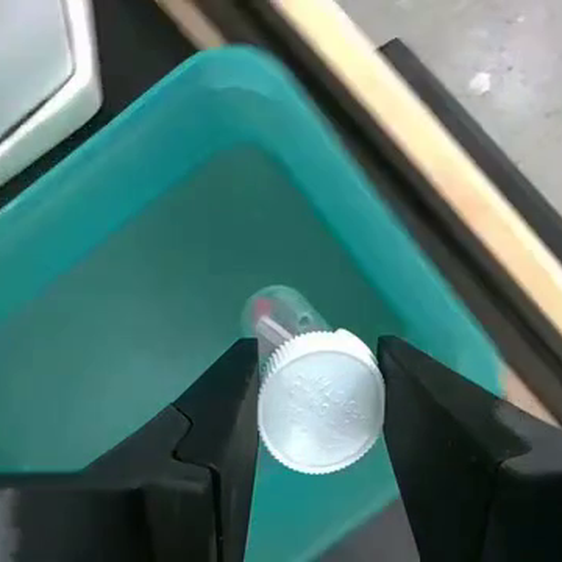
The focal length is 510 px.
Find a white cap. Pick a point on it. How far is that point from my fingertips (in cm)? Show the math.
Where the fingertips would meet: pixel (328, 364), depth ≈ 10.9 cm
White cap: pixel (322, 383), depth ≈ 9.6 cm
Ahead = object depth − fingertip depth = 9.6 − 10.9 = -1.3 cm
Right of the fingertips ≈ -0.2 cm
Down from the fingertips ≈ 0.1 cm
Straight-line distance = √(ahead² + right² + down²) = √((-1.3)² + (-0.2)² + 0.1²) = 1.3 cm
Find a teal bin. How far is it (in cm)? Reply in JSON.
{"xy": [35, 345], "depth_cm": 19.4}
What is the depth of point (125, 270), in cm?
19.2
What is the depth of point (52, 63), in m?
0.157
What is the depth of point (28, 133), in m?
0.172
